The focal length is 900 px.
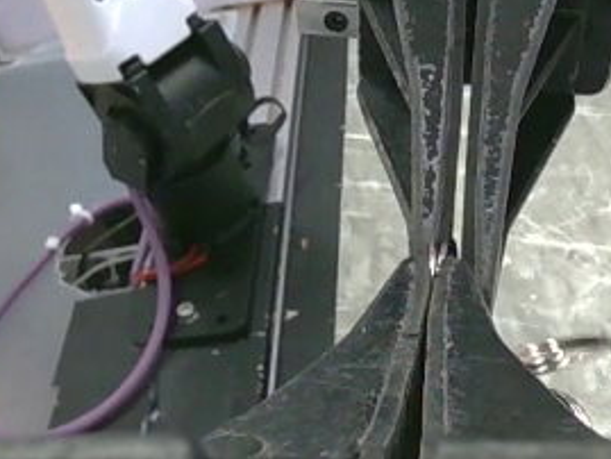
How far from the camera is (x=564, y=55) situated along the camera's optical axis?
0.190 meters

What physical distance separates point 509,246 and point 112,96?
248mm

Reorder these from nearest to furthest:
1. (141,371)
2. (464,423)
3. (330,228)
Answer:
1. (464,423)
2. (141,371)
3. (330,228)

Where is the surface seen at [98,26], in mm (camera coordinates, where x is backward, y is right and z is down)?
(-485, -106, -107)

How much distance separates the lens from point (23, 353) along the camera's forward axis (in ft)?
1.898

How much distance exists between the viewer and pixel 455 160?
15.7cm

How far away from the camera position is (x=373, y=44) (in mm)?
204

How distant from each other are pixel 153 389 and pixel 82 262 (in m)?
0.129

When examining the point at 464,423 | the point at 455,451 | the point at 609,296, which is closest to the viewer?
the point at 455,451

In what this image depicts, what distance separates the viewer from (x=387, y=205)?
60.1 cm

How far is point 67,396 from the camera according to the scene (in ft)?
1.779

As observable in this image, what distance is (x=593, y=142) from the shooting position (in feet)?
1.939

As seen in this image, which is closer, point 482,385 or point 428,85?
point 482,385

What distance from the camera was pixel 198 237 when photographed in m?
0.588

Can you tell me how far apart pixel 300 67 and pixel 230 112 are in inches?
8.83

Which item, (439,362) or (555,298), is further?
(555,298)

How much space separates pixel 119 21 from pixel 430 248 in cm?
37.2

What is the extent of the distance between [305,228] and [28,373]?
0.610ft

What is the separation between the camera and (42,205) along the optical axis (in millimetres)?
686

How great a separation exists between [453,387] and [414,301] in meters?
0.030

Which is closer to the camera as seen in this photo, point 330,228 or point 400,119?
point 400,119

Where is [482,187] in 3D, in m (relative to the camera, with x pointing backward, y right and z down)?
(-0.154, 0.031, -0.007)

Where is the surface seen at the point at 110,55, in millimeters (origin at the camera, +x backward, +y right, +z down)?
(-491, -101, -93)
